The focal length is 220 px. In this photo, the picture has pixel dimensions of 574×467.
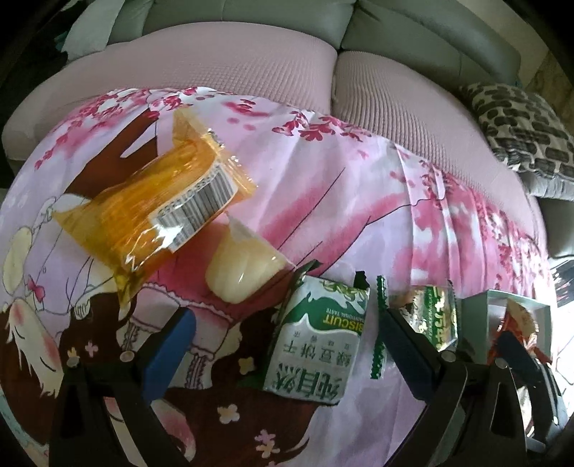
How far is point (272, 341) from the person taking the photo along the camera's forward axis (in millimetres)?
99

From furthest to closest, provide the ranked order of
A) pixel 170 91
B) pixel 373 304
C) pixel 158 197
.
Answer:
pixel 170 91 > pixel 373 304 > pixel 158 197

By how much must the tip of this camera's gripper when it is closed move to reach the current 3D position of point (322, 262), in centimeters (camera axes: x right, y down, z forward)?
(2.3, -2.6, 0.4)

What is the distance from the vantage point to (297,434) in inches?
3.62

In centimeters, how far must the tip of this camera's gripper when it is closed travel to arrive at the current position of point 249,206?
6.6

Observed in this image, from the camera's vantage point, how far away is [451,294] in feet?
0.396

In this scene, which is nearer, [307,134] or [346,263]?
[346,263]

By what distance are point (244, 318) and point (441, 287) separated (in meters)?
0.129

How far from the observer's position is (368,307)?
12.7 centimetres

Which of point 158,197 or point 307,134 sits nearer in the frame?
point 158,197

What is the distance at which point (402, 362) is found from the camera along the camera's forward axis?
80mm

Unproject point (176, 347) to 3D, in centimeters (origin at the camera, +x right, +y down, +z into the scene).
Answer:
(-4.9, 4.5, 8.2)

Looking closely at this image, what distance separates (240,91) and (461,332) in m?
0.348

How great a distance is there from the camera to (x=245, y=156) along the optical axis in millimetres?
152

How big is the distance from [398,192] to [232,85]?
23.9 centimetres

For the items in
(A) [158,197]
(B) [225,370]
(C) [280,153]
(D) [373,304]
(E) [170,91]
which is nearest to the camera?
(A) [158,197]

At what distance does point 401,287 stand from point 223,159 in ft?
0.459

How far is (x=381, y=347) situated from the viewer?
0.114 metres

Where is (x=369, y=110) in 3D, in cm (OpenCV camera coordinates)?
(12.2, -20.0, 26.1)

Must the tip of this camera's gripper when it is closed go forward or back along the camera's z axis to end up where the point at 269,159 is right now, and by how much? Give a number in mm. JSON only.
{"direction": "forward", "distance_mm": 26}

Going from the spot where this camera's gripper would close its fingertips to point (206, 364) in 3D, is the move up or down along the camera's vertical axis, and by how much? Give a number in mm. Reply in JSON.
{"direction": "down", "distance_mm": 28}

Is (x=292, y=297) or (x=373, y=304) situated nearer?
(x=292, y=297)

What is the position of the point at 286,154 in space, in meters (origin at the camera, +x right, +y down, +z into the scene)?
(0.000, -0.072, 0.161)

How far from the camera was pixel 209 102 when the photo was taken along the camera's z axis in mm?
176

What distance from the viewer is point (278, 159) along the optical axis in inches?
6.20

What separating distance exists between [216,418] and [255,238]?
0.330 ft

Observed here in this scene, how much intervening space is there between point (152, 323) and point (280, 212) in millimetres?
105
